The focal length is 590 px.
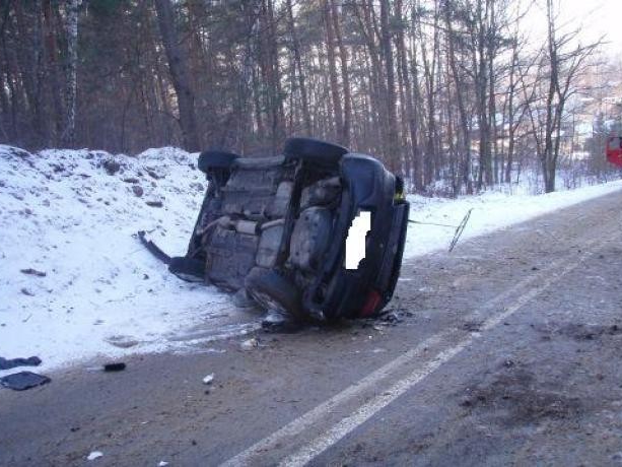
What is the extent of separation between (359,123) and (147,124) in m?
17.5

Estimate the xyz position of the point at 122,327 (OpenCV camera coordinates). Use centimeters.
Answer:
(-167, 83, 525)

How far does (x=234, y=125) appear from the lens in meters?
17.1

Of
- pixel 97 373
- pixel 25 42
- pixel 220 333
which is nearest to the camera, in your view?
pixel 97 373

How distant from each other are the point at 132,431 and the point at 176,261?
11.9ft

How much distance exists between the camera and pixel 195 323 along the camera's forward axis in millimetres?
5353

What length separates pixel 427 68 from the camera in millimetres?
29672

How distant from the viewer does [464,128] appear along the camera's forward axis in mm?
25377

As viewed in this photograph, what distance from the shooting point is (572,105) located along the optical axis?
48.6 metres

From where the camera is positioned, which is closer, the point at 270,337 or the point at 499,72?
the point at 270,337

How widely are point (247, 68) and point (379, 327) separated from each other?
511 inches

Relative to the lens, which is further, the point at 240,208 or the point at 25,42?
the point at 25,42

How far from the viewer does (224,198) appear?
657cm

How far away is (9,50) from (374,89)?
1410 centimetres

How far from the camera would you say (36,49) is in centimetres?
1632

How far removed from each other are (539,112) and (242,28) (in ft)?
66.5

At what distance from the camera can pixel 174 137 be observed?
2319cm

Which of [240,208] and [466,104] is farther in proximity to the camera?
[466,104]

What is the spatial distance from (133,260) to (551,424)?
5322 mm

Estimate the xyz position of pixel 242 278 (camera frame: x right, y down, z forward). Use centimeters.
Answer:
(-69, 45, 592)

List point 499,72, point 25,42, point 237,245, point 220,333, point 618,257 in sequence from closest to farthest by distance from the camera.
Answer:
point 220,333, point 237,245, point 618,257, point 25,42, point 499,72

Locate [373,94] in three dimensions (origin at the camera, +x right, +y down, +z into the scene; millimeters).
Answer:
(2854, -6287, 26930)

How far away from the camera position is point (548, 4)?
23.6 meters
